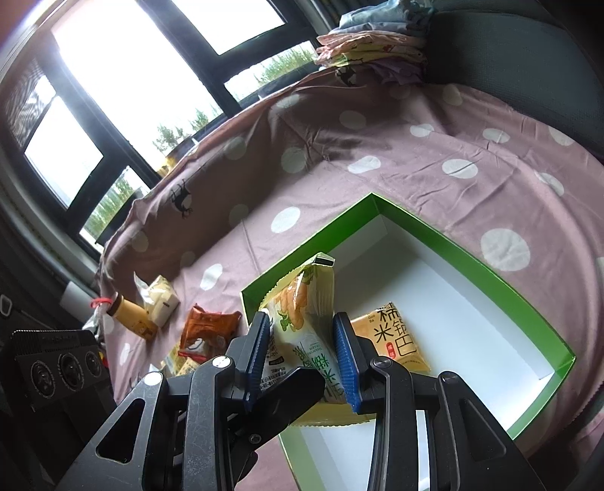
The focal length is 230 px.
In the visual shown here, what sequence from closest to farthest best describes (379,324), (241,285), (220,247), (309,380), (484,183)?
1. (309,380)
2. (379,324)
3. (484,183)
4. (241,285)
5. (220,247)

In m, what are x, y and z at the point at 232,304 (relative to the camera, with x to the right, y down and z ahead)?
(-0.116, 0.080, 0.381)

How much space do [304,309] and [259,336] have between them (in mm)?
25

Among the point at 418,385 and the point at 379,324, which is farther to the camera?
the point at 379,324

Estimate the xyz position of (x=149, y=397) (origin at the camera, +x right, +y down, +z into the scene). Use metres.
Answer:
(-0.049, 0.045, 0.053)

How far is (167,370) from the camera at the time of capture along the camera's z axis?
31.9cm

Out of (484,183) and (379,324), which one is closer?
(379,324)

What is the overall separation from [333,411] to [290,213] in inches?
15.60

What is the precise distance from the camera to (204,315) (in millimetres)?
312

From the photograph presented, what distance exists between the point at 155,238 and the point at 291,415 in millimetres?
668

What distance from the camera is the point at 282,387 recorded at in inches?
3.27

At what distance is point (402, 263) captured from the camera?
0.844 ft

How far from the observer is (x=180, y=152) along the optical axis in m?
1.10

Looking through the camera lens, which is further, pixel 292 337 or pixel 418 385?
pixel 292 337

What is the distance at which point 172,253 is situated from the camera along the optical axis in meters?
0.61

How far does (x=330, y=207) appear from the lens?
40.2cm

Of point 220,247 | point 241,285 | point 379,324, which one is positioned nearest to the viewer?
point 379,324

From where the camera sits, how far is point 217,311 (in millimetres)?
392

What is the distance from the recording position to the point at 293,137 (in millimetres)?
527

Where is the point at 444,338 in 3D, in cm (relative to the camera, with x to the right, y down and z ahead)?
(13.6, 7.6, 17.9)

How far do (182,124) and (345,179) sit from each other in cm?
111.5

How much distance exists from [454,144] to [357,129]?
0.792 ft

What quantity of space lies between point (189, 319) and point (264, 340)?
0.914 feet
